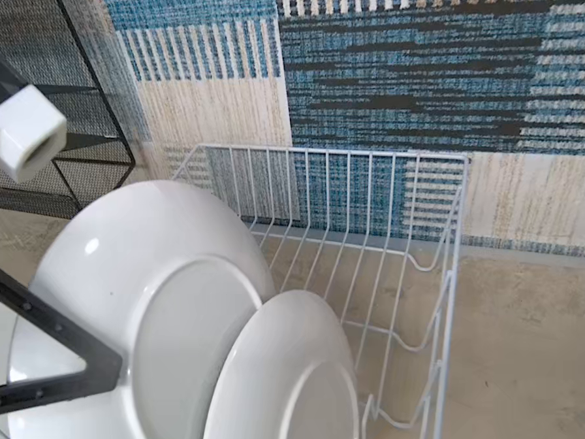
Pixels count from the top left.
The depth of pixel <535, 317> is 47.1 cm.
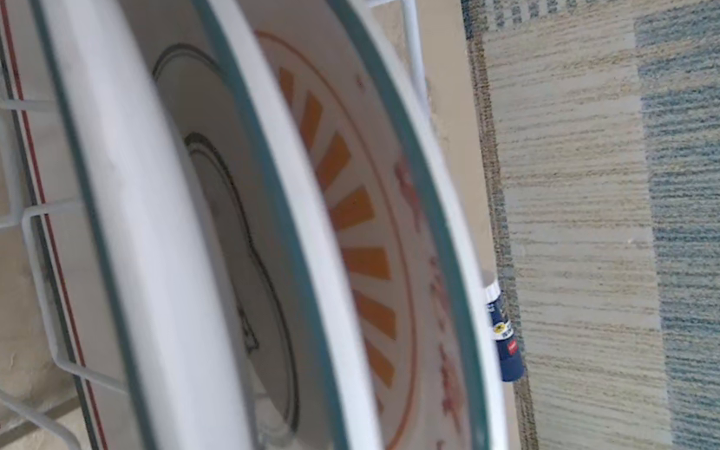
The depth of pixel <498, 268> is 65.5 cm.
